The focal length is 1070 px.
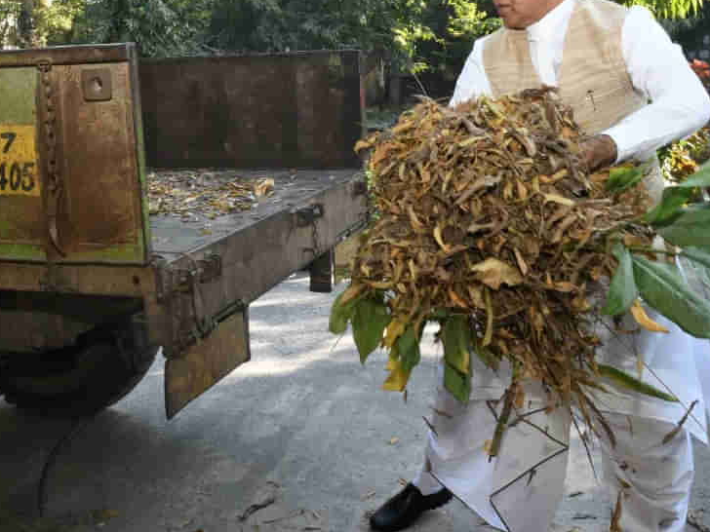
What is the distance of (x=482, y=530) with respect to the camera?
12.9 feet

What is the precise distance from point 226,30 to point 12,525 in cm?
1171

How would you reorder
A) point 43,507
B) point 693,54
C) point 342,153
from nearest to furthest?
point 43,507 → point 342,153 → point 693,54

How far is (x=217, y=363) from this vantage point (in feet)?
11.3

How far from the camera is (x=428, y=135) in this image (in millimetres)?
2839

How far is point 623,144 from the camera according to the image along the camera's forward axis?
9.69ft

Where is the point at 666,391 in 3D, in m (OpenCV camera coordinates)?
(0.93, 0.37, 3.21)

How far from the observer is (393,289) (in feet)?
9.30

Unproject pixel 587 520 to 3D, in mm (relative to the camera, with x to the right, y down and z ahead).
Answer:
(858, 940, 3978)

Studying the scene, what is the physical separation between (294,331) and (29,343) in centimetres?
329

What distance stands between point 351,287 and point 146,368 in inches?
101

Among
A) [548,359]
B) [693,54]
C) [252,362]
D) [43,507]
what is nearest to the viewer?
[548,359]

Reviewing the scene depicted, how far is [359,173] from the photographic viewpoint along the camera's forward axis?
16.4ft

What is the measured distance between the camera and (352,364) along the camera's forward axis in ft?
20.1

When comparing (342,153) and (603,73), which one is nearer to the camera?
(603,73)

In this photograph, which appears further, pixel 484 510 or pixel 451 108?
pixel 484 510

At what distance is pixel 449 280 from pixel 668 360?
90 cm

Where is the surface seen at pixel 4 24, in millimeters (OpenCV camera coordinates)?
(-5291, -3642, 15978)

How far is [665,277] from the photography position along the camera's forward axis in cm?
272

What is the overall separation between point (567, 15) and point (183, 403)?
1.68 metres

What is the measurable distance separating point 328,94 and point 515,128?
237cm

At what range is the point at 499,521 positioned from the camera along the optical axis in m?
3.60

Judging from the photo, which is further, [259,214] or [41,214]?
[259,214]
